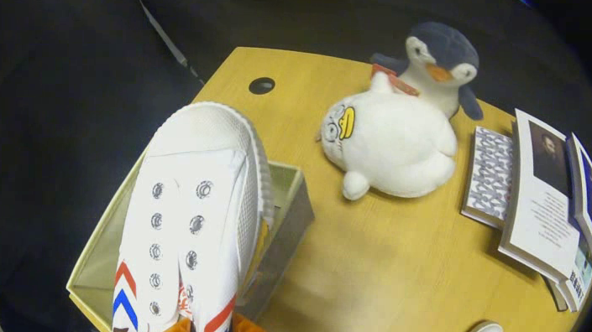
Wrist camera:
Find a wooden desk and give the pixel. It may not be in the frame, in which case answer 'N/A'. (x=379, y=315)
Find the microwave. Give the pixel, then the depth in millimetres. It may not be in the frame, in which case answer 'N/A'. N/A
